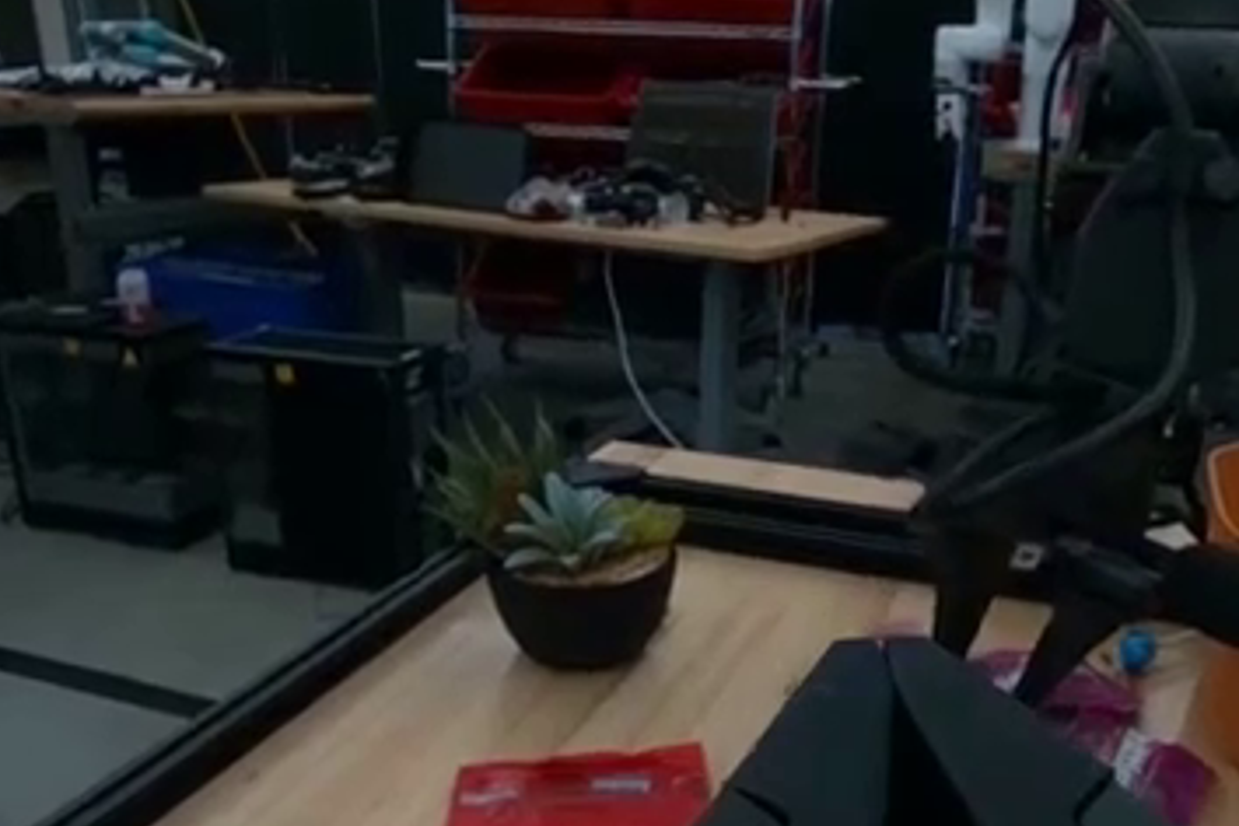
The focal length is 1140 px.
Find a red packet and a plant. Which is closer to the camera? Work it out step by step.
Red packet: pixel (582, 799), depth ≈ 48.8 cm
Plant: pixel (495, 470), depth ≈ 57.9 cm
Comparison: 48.8 < 57.9
Closer to the camera: red packet
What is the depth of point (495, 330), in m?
3.521
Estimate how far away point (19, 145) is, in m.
3.389
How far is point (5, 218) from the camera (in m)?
3.362
